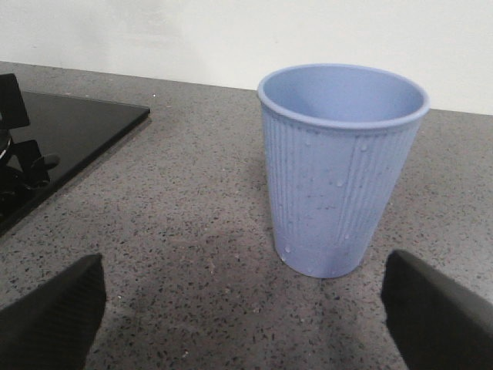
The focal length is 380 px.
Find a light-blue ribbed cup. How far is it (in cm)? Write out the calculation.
Pixel: (331, 217)
Opposite edges: (267, 176), (403, 162)
Span in pixels = √((403 - 267)² + (176 - 162)²) = 137 px
Real span ≈ 6.5 cm
Distance from the camera = focal length × real span / span in pixels = 380 × 6.5 / 137 = 18.0 cm
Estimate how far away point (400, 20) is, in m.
0.389
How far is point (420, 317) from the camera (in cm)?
9.7
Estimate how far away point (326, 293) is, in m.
0.213
